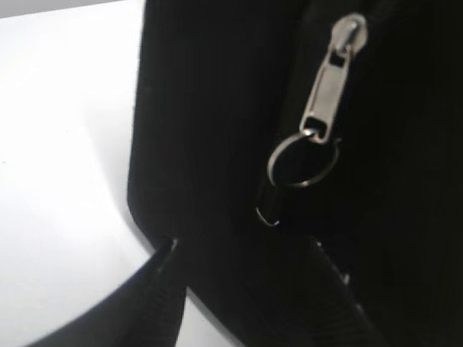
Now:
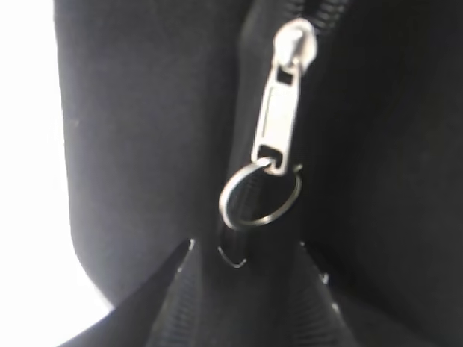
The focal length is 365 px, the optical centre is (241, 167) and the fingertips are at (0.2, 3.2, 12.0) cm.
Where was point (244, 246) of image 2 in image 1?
[279, 209]
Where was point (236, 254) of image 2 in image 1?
[271, 216]
